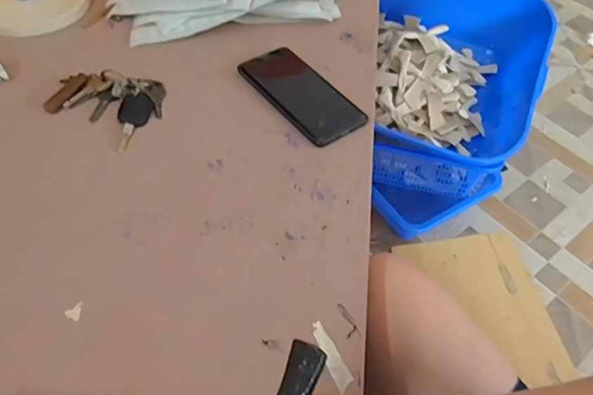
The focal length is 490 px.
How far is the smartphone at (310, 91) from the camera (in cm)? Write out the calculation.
Edges: (255, 57), (347, 135)
True span parallel to the image plane ≈ 14.2 cm
Span in the image = √((347 − 255)² + (135 − 57)²) = 121 px
Distance = focal length × true span / span in the image = 490 × 14.2 / 121 = 57.5 cm
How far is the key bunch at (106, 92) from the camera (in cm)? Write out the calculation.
Edges: (62, 79), (146, 124)
True span parallel to the image plane ≈ 10.6 cm
Span in the image = √((146 − 62)² + (124 − 79)²) = 95 px
Distance = focal length × true span / span in the image = 490 × 10.6 / 95 = 54.7 cm
